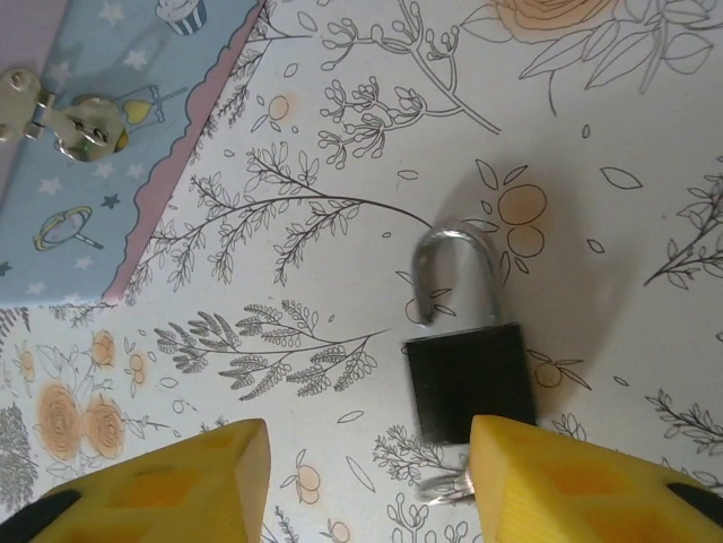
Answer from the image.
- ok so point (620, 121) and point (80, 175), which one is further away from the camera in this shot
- Point (80, 175).
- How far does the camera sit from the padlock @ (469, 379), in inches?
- 4.5 in.
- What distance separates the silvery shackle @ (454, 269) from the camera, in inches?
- 5.1 in.
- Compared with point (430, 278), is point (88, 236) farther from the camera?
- Yes.
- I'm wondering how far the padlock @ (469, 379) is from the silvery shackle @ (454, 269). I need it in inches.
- 1.3 in.
